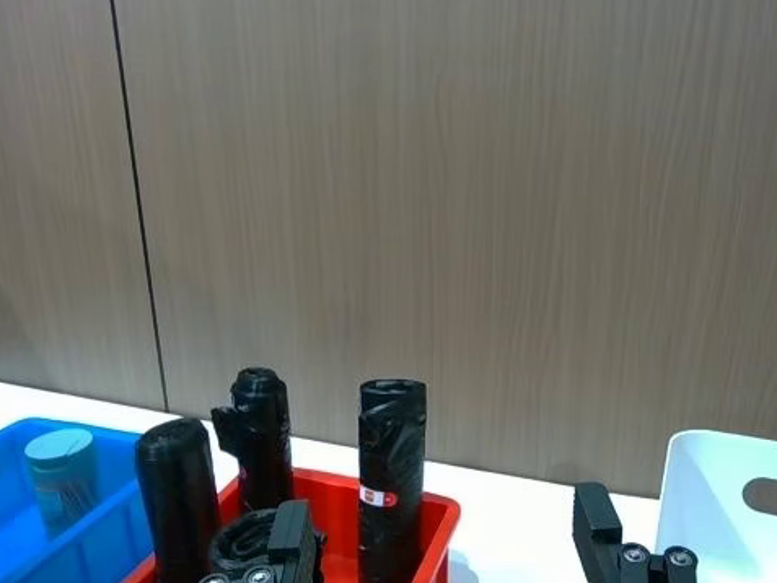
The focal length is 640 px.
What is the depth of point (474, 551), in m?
0.524
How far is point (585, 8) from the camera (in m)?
0.488
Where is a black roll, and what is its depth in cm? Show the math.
Location: (393, 406)
Edge pixels: (360, 495), (421, 495)
Size in the image = 421 − 360 = 61 px
True size ≈ 4.1 cm
Distance from the camera = focal length × true size ÷ size in the image = 640 × 4.1 ÷ 61 = 43.0 cm
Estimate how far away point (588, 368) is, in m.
0.576
